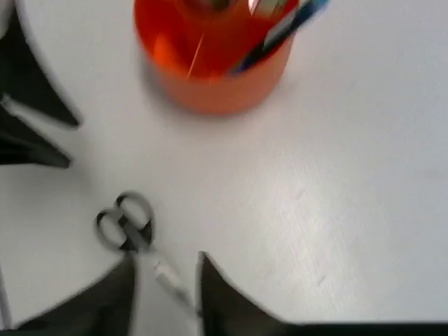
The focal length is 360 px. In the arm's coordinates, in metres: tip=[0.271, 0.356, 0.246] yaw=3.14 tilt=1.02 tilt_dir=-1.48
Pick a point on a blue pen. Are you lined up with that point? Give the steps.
Blue pen: pixel (288, 30)
Where the gripper would land if it went straight down: (212, 261)
Offset right in the picture: about 0.072 m
Offset up in the picture: about 0.194 m
Picture right, in the arm's axes = (cos(yaw), sin(yaw)) = (cos(3.14), sin(3.14)) = (-1.000, 0.002)
Picture up, in the arm's axes = (-sin(yaw), cos(yaw)) = (-0.002, -1.000)
Move = offset right * picture right + offset up * picture up = 0.072 * (-1.000, 0.002) + 0.194 * (-0.002, -1.000) = (-0.072, -0.194) m
Target = tip + move = (0.271, 0.356) + (-0.072, -0.194) = (0.199, 0.162) m
Length of the move = sqrt((-0.072)^2 + (-0.194)^2) = 0.207 m
Lined up (within 0.02 m)? 0.207 >= 0.02, so no
